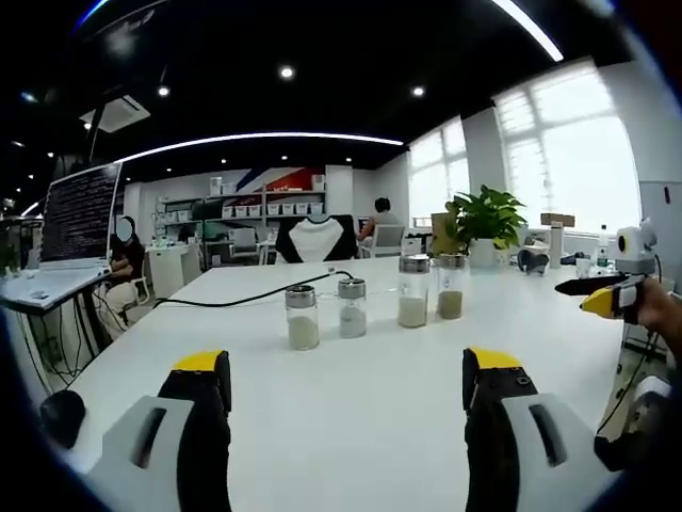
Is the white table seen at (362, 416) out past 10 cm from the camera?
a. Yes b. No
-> a
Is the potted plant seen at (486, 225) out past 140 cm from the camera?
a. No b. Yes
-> a
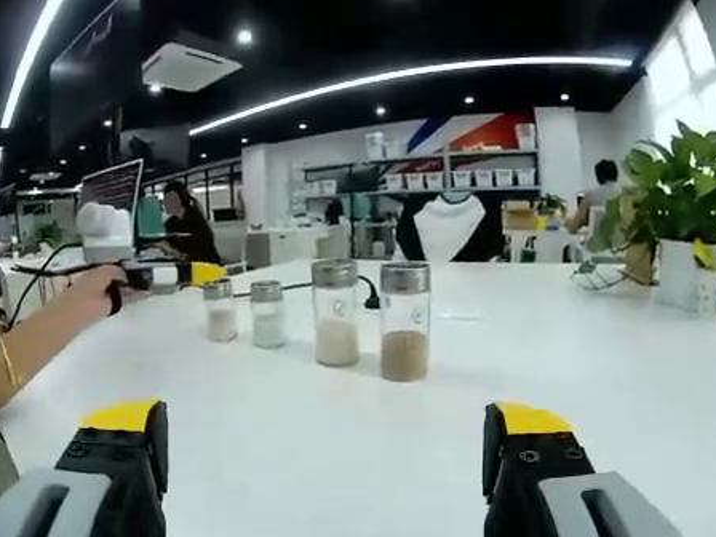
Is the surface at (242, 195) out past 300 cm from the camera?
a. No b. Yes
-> b
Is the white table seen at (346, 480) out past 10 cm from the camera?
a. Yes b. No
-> a
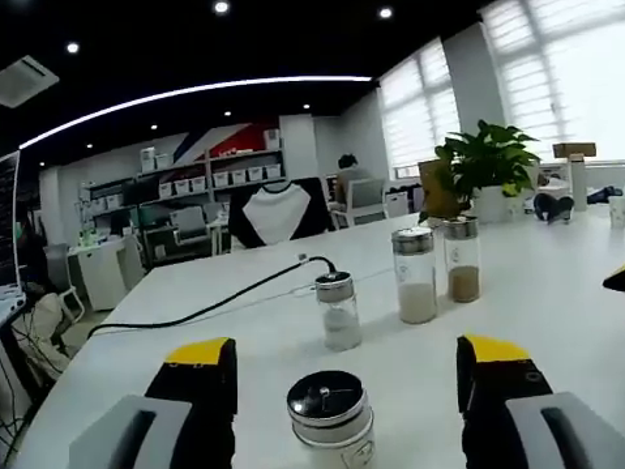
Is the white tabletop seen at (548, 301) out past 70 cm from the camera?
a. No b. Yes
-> a
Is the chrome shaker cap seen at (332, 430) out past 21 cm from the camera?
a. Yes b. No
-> b
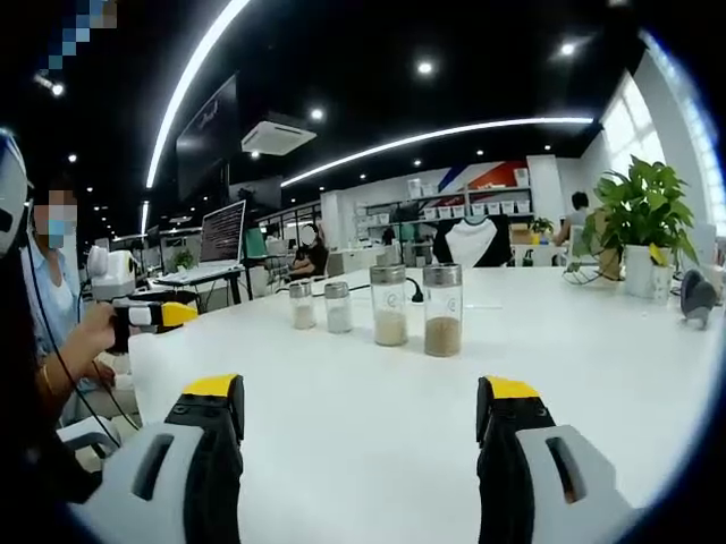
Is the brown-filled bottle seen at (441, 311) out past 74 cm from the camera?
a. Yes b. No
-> b
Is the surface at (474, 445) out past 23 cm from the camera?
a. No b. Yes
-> a
